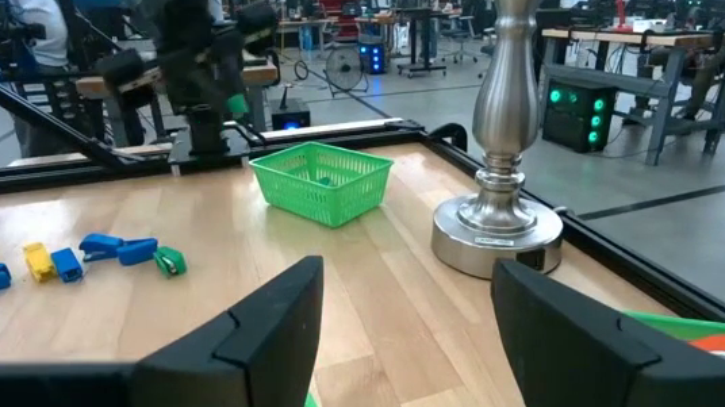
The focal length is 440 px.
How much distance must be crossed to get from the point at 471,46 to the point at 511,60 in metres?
5.62

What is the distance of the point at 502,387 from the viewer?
284 mm

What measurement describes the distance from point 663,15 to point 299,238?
3.25m

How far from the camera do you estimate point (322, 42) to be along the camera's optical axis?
15.207 feet

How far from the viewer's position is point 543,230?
0.40m

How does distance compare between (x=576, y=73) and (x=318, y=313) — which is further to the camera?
(x=576, y=73)

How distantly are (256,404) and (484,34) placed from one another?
5612 mm

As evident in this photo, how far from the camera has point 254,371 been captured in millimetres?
62

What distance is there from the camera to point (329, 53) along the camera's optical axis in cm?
464.4

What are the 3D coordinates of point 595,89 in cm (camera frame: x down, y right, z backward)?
(-75.2, 154.6, -286.0)

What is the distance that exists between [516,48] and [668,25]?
2826mm

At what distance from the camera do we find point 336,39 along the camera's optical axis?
4.67 metres

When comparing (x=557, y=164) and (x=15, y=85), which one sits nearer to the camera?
(x=15, y=85)

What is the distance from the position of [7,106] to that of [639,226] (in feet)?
7.78

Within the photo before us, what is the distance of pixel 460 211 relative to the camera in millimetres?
438

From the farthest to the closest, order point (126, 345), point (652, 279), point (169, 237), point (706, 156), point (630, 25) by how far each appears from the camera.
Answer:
point (706, 156) > point (630, 25) > point (169, 237) > point (652, 279) > point (126, 345)

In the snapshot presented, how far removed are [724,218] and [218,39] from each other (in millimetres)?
2579

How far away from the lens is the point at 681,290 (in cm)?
34.1

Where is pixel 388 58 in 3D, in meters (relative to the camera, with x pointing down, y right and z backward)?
(-1.597, 0.294, -4.849)

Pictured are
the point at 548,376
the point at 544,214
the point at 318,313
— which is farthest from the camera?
the point at 544,214

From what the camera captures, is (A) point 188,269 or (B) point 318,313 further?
(A) point 188,269

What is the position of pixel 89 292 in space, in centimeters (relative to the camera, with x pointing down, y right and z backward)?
(8.2, -24.9, -40.5)

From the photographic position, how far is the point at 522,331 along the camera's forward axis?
88mm
